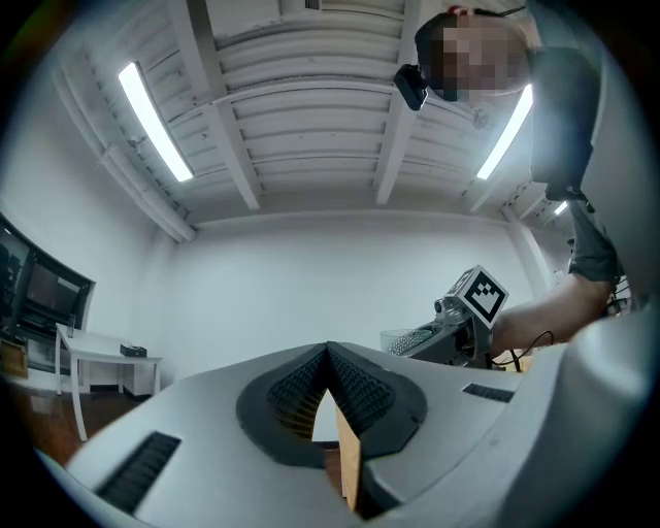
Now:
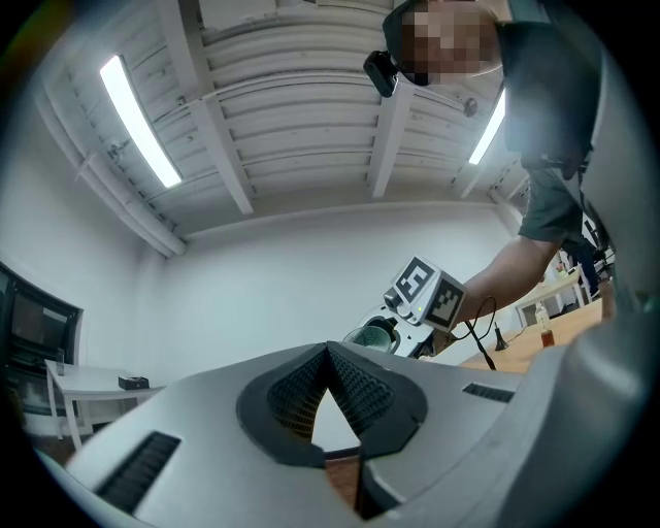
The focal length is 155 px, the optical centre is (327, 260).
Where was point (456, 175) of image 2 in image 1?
[467, 188]
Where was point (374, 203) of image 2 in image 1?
[379, 210]
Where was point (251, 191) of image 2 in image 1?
[259, 188]
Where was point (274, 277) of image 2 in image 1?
[272, 272]
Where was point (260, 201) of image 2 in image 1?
[268, 198]
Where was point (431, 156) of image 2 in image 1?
[441, 166]
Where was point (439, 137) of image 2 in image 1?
[451, 147]
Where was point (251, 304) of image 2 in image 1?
[247, 295]
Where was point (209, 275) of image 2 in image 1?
[214, 263]
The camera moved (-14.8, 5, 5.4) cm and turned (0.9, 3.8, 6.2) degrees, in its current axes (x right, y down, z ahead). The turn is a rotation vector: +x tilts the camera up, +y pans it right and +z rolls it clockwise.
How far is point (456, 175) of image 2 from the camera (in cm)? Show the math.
Match in image 1: (467, 188)
Lens distortion: too large to triangulate
Depth by eye ~ 177.2 cm
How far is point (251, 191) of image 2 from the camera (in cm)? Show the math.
Match in image 1: (259, 188)
Lens distortion: too large to triangulate
Depth by eye ~ 151.8 cm
